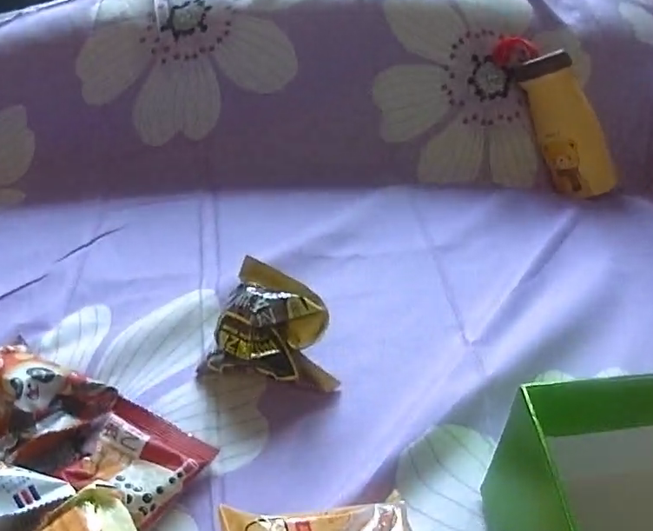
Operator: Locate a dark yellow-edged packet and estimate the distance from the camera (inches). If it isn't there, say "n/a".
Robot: (271,327), 10.8 inches
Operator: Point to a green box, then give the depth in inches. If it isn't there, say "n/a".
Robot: (539,459), 6.7 inches
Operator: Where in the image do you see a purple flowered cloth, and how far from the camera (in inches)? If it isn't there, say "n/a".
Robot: (407,256), 15.2 inches
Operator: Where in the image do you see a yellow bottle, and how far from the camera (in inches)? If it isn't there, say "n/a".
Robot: (568,137), 18.3 inches
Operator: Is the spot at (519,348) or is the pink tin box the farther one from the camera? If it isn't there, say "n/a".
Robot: n/a
